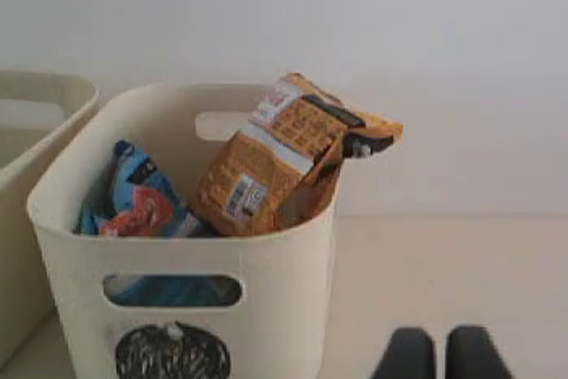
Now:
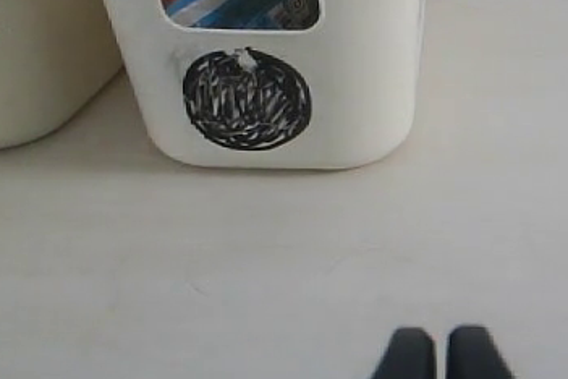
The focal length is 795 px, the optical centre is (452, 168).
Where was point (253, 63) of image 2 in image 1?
[180, 333]
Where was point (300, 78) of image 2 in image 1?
[221, 344]
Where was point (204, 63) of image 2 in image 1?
[136, 334]
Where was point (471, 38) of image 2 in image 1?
[376, 265]
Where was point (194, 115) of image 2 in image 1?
[124, 375]
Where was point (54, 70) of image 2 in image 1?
out of view
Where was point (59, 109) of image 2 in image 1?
out of view
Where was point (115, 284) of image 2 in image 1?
out of view
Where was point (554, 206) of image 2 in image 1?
out of view
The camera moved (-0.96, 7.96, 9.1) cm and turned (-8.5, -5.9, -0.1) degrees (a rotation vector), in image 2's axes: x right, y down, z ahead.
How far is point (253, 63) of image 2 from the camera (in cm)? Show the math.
Same point in image 1: (180, 333)
Lens distortion: small
Corrected for the turn = (180, 333) rotated by (8.5, 5.9, 0.1) degrees = (273, 209)
Disparity in y = 209 - 63 = 146 px
Pixels from centre = 209 - 168 = 41 px
Depth = (focal length * move down - pixels from centre * move ahead) / disparity = (795 * 7.96 - 41 * 9.1) / 146 = (6328.2 - 373.1) / 146 = 5955.1 / 146 = 40.8 cm
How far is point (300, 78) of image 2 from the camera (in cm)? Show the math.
Same point in image 1: (221, 344)
Lens distortion: small
Corrected for the turn = (221, 344) rotated by (8.5, 5.9, 0.1) degrees = (311, 220)
Disparity in y = 220 - 78 = 142 px
Pixels from centre = 220 - 168 = 52 px
Depth = (focal length * move down - pixels from centre * move ahead) / disparity = (795 * 7.96 - 52 * 9.1) / 142 = (6328.2 - 473.2) / 142 = 5855 / 142 = 41.2 cm
